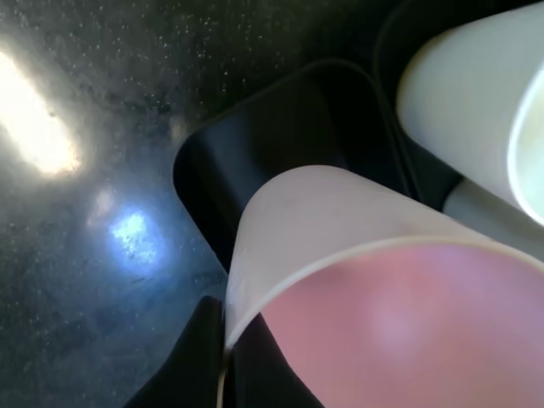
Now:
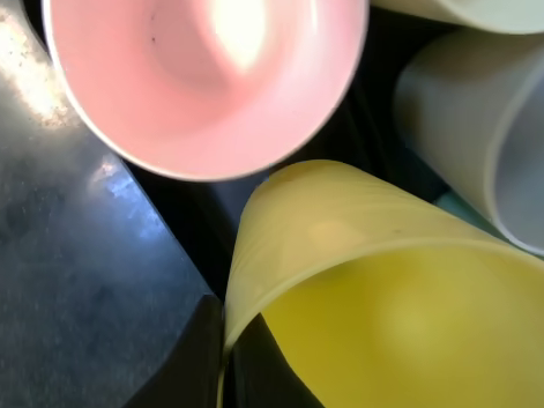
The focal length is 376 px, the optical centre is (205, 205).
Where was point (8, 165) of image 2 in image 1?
[103, 274]
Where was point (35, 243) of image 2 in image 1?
[119, 339]
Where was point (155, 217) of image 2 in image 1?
hidden
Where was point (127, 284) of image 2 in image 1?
hidden
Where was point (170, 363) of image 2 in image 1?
on the gripper
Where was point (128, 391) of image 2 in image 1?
on the gripper
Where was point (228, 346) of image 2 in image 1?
on the gripper
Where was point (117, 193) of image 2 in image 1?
hidden
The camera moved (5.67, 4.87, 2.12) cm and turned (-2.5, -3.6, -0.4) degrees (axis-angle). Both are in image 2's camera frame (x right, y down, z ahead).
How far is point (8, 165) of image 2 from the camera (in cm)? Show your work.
In image 1: (103, 274)
Lens distortion: small
Without the rotation = (103, 274) rotated by (2.5, 3.6, 0.4) degrees = (128, 256)
Disparity in x = 128 - 8 = 120 px
Pixels from centre = 128 - 205 = -77 px
Depth = (focal length * move right - pixels from centre * move ahead) / disparity = (376 * 5.67 - (-77) * 2.12) / 120 = (2131.92 - (-163.24)) / 120 = 2295.16 / 120 = 19.1 cm
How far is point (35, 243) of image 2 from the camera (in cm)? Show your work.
In image 1: (119, 339)
Lens distortion: small
Without the rotation = (119, 339) rotated by (2.5, 3.6, 0.4) degrees = (144, 319)
Disparity in x = 144 - 35 = 109 px
Pixels from centre = 144 - 205 = -61 px
Depth = (focal length * move right - pixels from centre * move ahead) / disparity = (376 * 5.67 - (-61) * 2.12) / 109 = (2131.92 - (-129.32)) / 109 = 2261.24 / 109 = 20.7 cm
